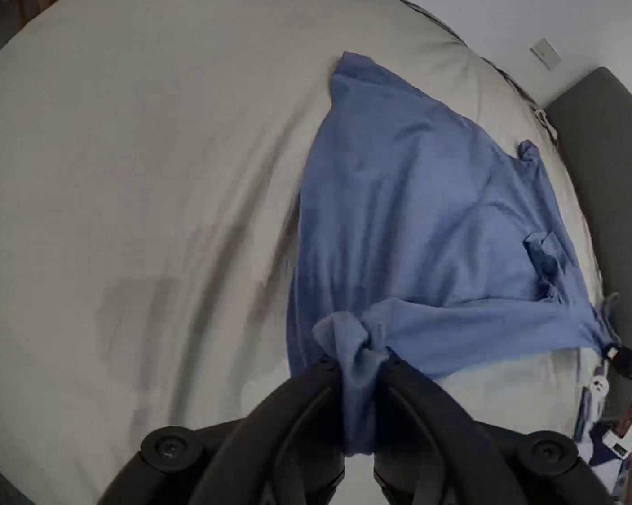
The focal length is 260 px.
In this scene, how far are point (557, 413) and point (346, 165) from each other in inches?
22.68

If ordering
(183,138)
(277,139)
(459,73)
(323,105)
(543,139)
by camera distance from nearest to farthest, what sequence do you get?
(183,138) → (277,139) → (323,105) → (459,73) → (543,139)

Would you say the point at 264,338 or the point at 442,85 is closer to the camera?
the point at 264,338

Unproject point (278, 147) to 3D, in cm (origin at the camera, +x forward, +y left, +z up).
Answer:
(24.6, 4.1, 10.5)

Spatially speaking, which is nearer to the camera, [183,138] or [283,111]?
[183,138]

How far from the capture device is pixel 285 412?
0.221 ft

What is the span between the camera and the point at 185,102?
22.6cm

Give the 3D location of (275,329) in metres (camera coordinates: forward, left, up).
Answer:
(0.196, 0.033, -0.060)

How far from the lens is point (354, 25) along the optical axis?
0.399 meters

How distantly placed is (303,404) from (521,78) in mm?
1521

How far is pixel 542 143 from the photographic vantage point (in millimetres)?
632

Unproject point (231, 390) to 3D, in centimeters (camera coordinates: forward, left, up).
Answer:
(17.2, 6.7, -10.3)

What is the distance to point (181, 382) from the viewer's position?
0.162 meters

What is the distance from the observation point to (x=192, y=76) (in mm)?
238

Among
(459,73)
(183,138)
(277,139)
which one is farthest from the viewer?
(459,73)

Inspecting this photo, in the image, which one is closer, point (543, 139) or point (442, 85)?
point (442, 85)

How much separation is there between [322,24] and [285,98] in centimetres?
26.6

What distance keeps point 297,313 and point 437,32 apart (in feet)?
3.394

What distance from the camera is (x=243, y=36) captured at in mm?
284

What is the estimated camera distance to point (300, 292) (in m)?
0.205

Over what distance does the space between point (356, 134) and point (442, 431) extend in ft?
0.945

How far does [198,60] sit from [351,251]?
307 millimetres

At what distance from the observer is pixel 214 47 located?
0.858 ft
